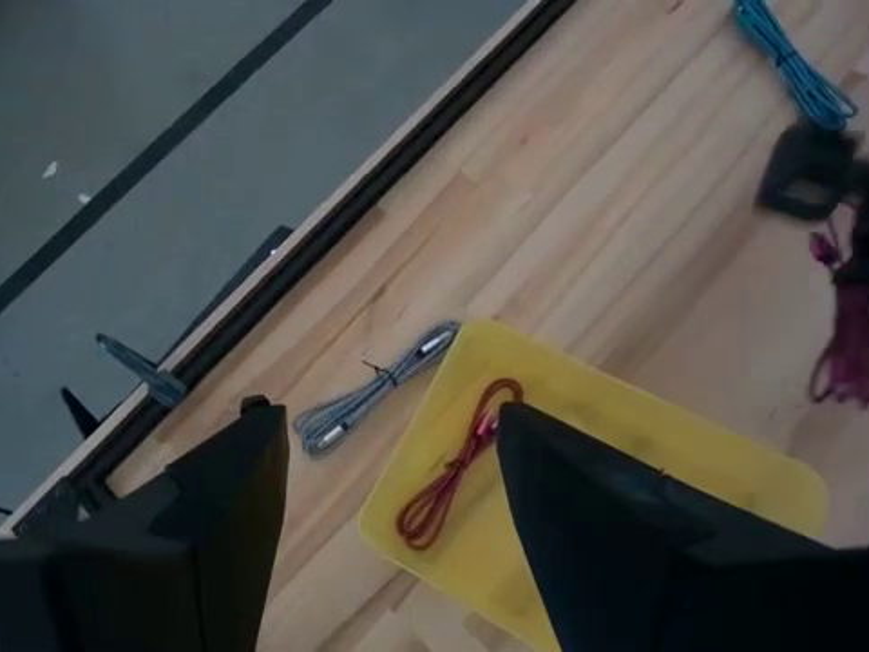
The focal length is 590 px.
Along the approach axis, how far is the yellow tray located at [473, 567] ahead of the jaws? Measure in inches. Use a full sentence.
The forward distance from the fingertips along the gripper's pointing direction to the yellow tray located at [473, 567] is 10.3 in.

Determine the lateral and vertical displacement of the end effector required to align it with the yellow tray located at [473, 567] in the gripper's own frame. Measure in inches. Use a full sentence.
The alignment correction needed for the yellow tray located at [473, 567] in the gripper's own frame is 3.2 in to the right and 10.5 in down.

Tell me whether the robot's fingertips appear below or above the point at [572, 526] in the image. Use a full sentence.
In the image, the robot's fingertips are above the point at [572, 526].

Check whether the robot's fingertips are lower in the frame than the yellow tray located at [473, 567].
No.

